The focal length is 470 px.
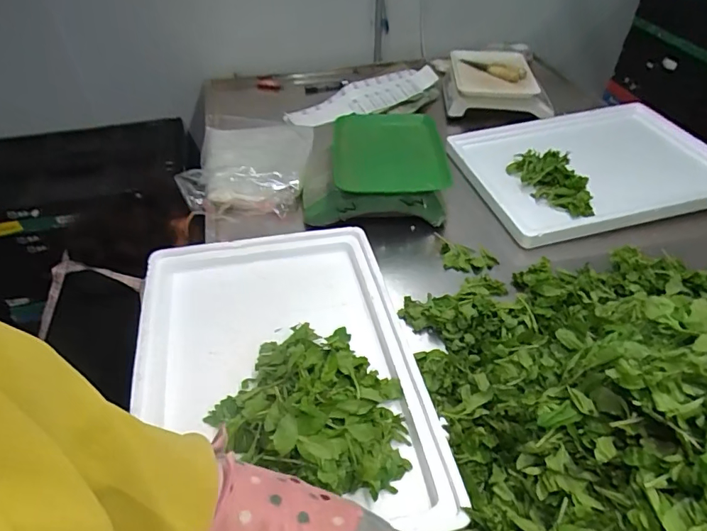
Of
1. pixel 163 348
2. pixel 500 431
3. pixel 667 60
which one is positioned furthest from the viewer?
pixel 667 60

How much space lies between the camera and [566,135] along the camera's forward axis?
1.121 m

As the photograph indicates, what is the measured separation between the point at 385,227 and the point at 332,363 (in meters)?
0.422

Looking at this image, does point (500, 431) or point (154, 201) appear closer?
point (500, 431)

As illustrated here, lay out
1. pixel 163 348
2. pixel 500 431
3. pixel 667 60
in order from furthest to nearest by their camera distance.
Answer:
pixel 667 60, pixel 163 348, pixel 500 431

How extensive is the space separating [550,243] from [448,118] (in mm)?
543

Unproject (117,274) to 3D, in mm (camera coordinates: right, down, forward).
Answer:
(-462, 17, 916)

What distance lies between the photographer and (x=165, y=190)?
102.8cm

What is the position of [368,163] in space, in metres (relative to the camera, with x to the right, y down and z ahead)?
(0.037, -0.247, 1.133)

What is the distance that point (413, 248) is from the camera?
93.2cm

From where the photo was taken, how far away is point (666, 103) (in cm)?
156.1

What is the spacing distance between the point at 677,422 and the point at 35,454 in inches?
18.43

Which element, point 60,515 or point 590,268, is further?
point 590,268

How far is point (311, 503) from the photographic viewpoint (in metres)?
0.350

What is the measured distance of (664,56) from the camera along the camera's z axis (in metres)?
1.545

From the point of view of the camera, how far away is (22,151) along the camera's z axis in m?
1.280

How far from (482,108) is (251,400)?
98.0 cm

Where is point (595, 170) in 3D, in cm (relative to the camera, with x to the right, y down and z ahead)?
(59.6, -23.4, 115.4)

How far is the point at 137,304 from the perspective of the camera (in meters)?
0.921

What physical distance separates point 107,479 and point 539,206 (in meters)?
0.912

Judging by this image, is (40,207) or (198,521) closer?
(198,521)

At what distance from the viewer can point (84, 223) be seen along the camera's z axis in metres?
1.092

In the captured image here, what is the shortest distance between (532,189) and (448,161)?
21.8cm
